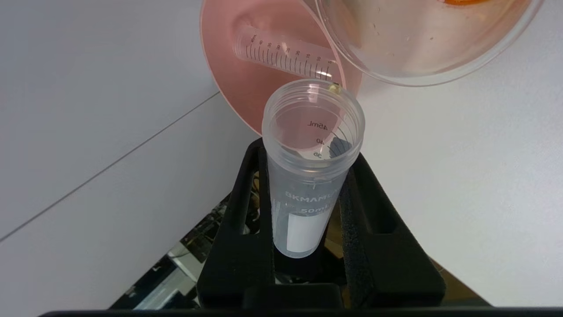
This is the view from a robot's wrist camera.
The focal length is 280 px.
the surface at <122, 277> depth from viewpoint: 24 inches
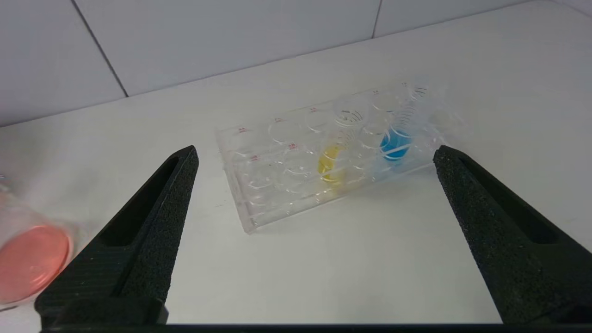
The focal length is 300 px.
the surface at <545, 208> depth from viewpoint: 12 inches
